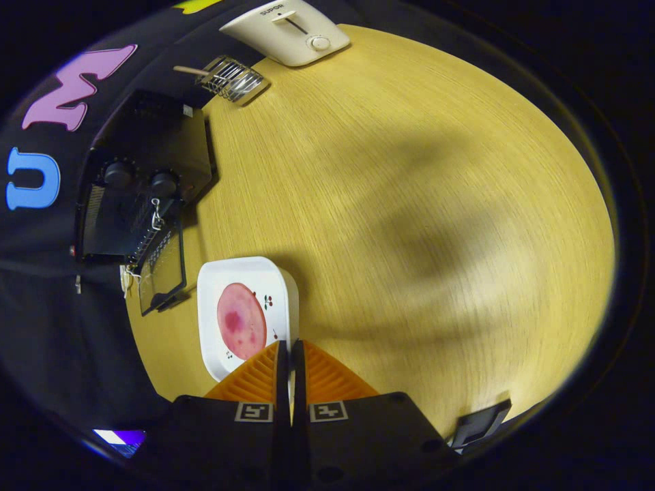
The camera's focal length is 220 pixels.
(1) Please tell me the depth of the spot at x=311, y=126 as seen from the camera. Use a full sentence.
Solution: From the viewpoint of this photo, the spot at x=311, y=126 is 8.8 inches away.
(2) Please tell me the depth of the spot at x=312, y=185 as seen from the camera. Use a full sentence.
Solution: From the viewpoint of this photo, the spot at x=312, y=185 is 8.4 inches away.
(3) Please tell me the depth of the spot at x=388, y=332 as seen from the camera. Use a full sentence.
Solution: From the viewpoint of this photo, the spot at x=388, y=332 is 6.2 inches away.
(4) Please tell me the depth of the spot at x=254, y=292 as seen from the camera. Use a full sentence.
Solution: From the viewpoint of this photo, the spot at x=254, y=292 is 7.0 inches away.
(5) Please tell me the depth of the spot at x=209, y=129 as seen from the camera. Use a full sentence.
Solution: From the viewpoint of this photo, the spot at x=209, y=129 is 12.8 inches away.
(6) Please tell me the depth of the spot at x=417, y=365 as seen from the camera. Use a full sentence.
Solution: From the viewpoint of this photo, the spot at x=417, y=365 is 5.5 inches away.
